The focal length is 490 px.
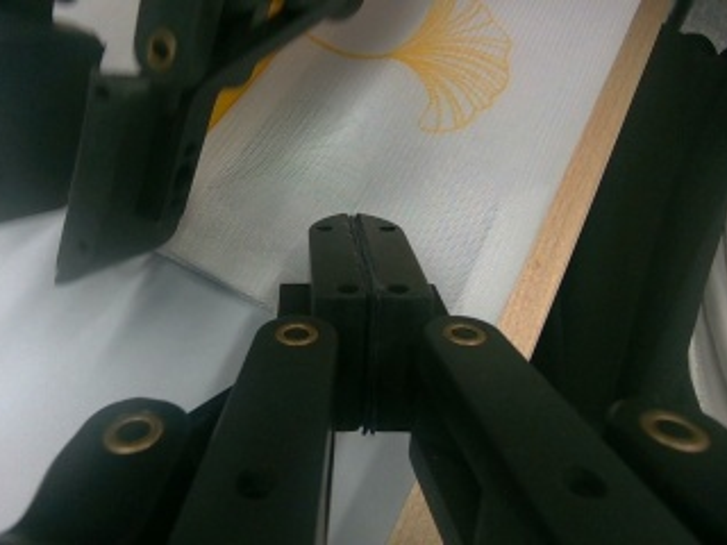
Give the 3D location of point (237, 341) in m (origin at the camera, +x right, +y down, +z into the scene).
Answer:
(-0.028, 0.015, 0.106)

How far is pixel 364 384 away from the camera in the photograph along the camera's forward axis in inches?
2.90

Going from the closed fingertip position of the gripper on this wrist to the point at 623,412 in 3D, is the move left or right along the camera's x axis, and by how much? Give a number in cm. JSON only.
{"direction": "right", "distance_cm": 2.9}

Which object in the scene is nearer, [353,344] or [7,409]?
[353,344]

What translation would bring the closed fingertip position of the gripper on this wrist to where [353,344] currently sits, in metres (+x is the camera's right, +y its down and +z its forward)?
(-0.001, 0.003, -0.043)

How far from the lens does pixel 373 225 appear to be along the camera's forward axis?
96mm

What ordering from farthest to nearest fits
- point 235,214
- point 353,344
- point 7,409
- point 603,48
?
1. point 603,48
2. point 235,214
3. point 7,409
4. point 353,344

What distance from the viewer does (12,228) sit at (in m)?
0.110

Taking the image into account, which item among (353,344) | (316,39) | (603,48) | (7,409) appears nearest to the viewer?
(353,344)

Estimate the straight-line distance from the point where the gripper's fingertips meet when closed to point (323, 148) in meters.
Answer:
0.044

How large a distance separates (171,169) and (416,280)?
4.6 cm

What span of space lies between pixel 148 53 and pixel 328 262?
0.042 meters

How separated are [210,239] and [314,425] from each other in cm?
7.5

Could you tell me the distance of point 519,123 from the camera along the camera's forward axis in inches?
5.70

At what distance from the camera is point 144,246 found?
9.3cm

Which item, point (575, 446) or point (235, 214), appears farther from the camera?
point (235, 214)

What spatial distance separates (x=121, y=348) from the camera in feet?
0.333

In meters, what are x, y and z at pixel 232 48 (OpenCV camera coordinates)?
(-0.021, -0.036, 0.078)

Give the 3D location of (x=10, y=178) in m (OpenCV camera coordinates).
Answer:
(-0.069, -0.018, 0.090)

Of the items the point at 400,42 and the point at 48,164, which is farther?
the point at 400,42

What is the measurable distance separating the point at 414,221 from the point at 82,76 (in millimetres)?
81

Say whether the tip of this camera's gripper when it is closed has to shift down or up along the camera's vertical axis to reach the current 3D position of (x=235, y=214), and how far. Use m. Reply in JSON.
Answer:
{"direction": "up", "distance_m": 0.022}

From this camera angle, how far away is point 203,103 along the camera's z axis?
79 millimetres

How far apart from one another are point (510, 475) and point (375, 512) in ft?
0.191

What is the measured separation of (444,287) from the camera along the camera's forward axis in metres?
0.118

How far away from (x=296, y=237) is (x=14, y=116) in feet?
0.202

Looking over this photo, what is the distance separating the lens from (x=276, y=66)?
0.138m
